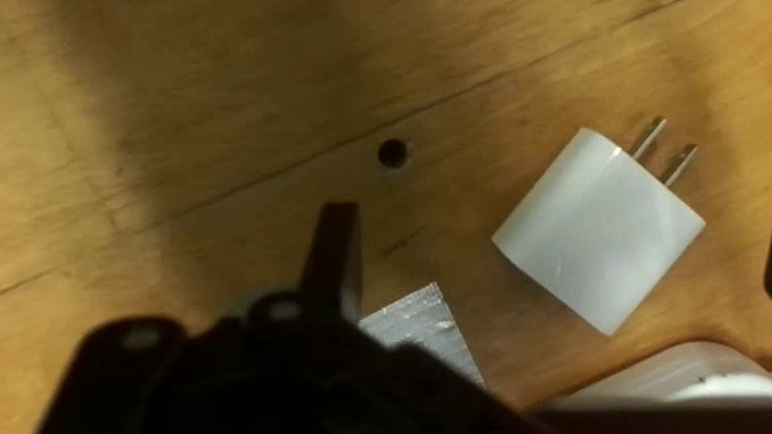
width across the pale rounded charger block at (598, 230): 4.9 cm
